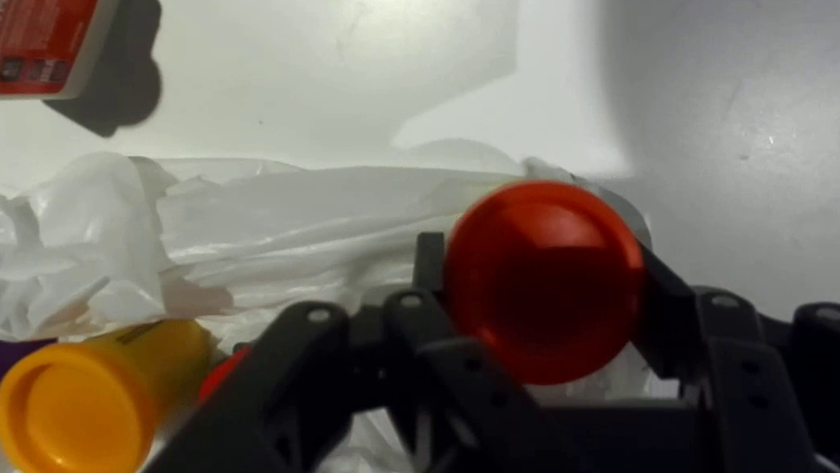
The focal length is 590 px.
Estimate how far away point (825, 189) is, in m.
0.189
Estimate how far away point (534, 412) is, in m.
0.085
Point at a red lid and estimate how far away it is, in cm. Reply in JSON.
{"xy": [545, 264], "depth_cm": 15.2}
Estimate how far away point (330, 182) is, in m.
0.208
